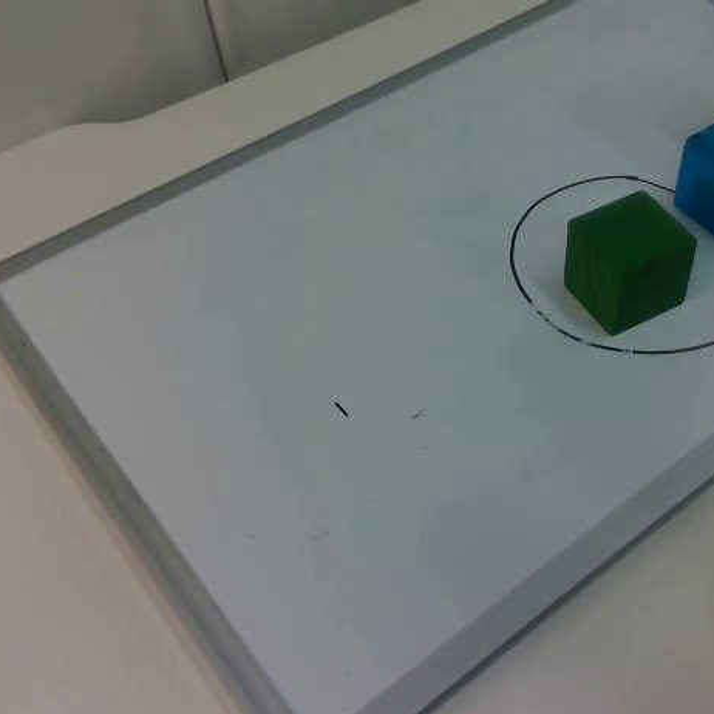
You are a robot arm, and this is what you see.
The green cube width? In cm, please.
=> Around 7.5cm.
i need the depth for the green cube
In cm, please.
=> Around 49.6cm.
